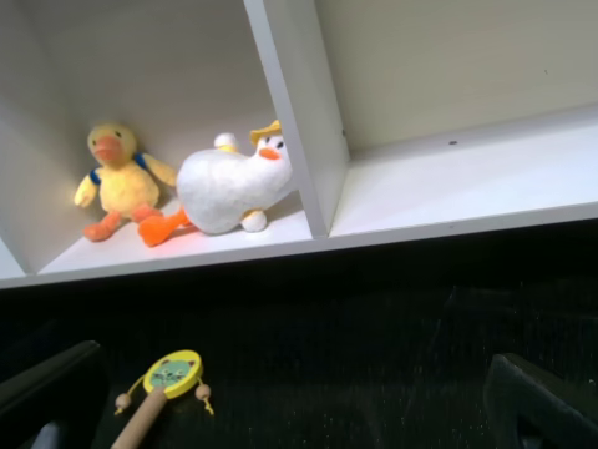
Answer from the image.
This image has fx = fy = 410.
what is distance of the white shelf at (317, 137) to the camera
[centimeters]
The camera is 29 cm from the white shelf at (317, 137).
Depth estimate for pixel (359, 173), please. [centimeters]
About 36 cm from the camera.
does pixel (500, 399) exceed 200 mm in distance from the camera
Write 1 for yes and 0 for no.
0
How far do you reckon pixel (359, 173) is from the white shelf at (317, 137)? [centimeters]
Approximately 8 cm.
